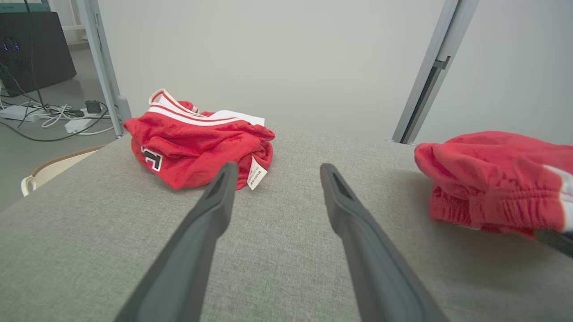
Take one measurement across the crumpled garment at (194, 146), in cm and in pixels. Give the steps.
Real span ~ 16.6 cm
Edge pixels: (123, 125), (268, 168)
Span in the image = sqrt((268 - 123)**2 + (168 - 125)**2) = 151 px
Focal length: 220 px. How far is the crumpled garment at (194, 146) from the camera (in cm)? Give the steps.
Distance = focal length * real span / span in the image = 220 * 16.6 / 151 = 24.2 cm
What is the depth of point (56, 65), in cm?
145.0
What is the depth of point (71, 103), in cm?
122.9
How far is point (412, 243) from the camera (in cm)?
20.4
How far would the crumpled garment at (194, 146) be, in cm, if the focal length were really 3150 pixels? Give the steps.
Distance = focal length * real span / span in the image = 3150 * 16.6 / 151 = 346.3 cm
